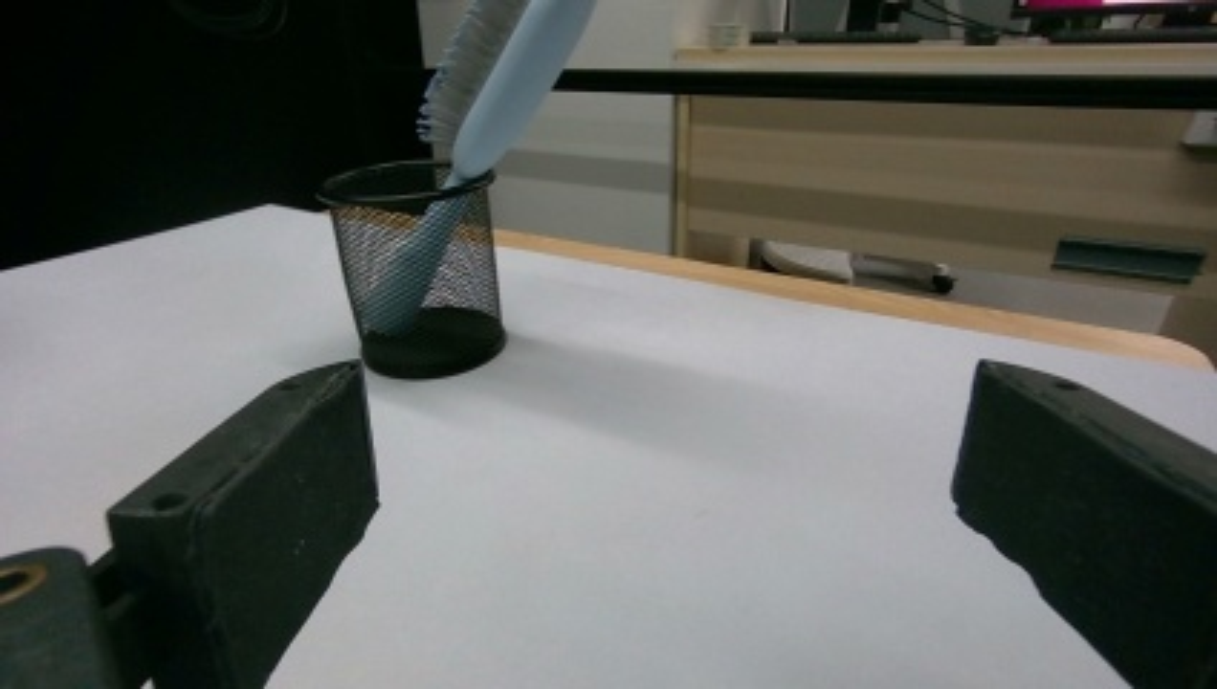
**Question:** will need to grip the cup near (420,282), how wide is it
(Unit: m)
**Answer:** 0.08

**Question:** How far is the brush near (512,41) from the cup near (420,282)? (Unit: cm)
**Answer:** 12

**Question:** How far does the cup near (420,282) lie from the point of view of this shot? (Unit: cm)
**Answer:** 31

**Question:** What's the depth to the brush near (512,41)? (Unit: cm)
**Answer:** 26

